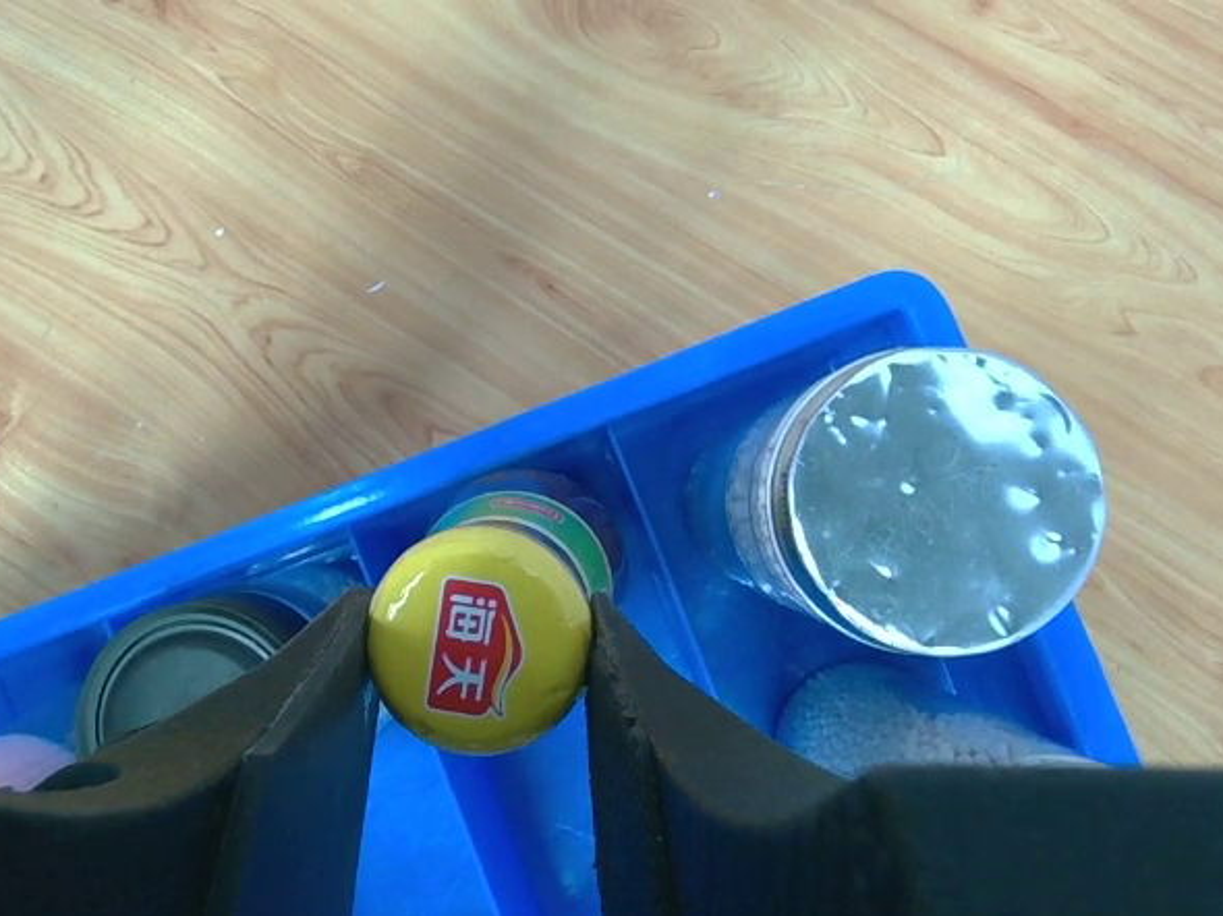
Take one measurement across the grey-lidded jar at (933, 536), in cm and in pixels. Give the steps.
Real size ≈ 5.7 cm
Endpoints: (818, 383), (1011, 640)
Apparent size = √((1011 - 818)² + (640 - 383)²) = 321 px
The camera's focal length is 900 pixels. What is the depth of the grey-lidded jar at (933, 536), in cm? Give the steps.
Distance from the camera = focal length · real size / apparent size = 900 · 5.7 / 321 = 16.0 cm
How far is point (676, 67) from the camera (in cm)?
31.9
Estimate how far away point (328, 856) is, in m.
0.105
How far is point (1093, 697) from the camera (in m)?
0.225
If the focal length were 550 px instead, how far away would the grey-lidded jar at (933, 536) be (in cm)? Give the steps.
Distance from the camera = focal length · real size / apparent size = 550 · 5.7 / 321 = 9.8 cm
